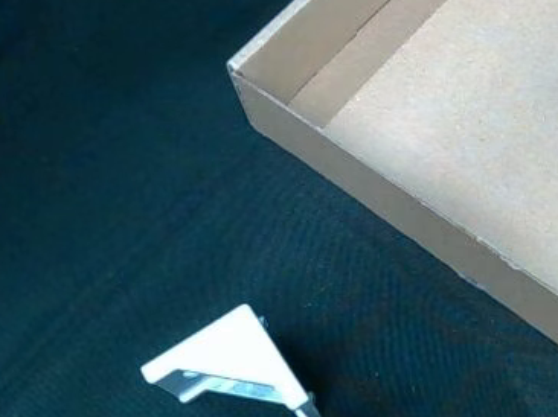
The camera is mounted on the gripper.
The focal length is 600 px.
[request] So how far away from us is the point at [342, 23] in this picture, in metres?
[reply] Depth: 0.271 m.
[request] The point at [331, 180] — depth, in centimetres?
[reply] Maybe 25.0 cm.
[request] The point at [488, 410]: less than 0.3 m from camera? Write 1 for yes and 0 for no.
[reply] 1
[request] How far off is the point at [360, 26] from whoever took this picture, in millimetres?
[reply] I'd say 283 mm.
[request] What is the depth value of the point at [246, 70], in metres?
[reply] 0.240 m, roughly.
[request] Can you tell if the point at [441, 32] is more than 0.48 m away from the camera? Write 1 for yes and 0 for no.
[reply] 0
